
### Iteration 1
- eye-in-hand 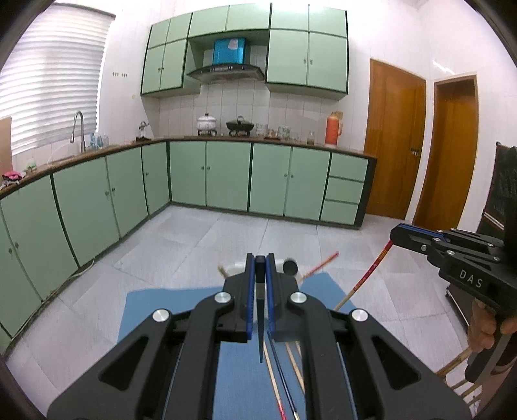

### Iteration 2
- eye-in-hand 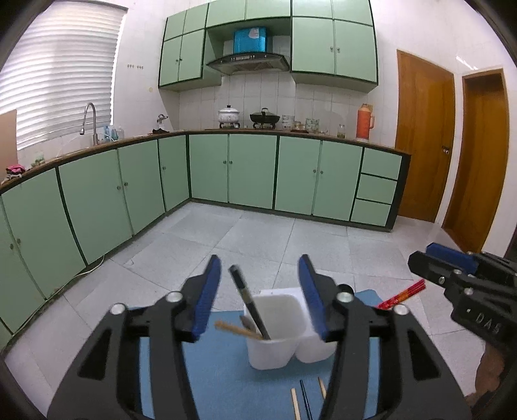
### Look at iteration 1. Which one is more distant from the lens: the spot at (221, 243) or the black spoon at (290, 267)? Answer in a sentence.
Measured from the camera, the farther of the spot at (221, 243) and the black spoon at (290, 267) is the spot at (221, 243).

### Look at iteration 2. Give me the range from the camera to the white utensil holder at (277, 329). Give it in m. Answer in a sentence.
The distance between the camera and the white utensil holder at (277, 329) comes out to 0.23 metres.

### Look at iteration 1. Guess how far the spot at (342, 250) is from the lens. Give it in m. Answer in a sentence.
The distance between the camera and the spot at (342, 250) comes out to 1.56 metres.

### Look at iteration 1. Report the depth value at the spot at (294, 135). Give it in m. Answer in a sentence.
The spot at (294, 135) sits 2.17 metres from the camera.

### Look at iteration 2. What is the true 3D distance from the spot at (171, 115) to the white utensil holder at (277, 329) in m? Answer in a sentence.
The actual distance between the spot at (171, 115) and the white utensil holder at (277, 329) is close to 2.66 metres.

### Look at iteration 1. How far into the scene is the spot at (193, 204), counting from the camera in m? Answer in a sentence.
The distance between the camera and the spot at (193, 204) comes out to 2.15 metres.

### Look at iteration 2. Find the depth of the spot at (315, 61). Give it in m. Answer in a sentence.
The camera is separated from the spot at (315, 61) by 1.30 metres.

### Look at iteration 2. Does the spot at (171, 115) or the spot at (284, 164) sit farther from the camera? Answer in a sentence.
From the camera's viewpoint, the farther of the spot at (171, 115) and the spot at (284, 164) is the spot at (171, 115).

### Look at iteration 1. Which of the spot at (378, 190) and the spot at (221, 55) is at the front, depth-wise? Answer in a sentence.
In the comparison between the spot at (378, 190) and the spot at (221, 55), the closer to the camera is the spot at (221, 55).

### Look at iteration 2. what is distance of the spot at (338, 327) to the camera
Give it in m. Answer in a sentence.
The camera is separated from the spot at (338, 327) by 0.07 metres.

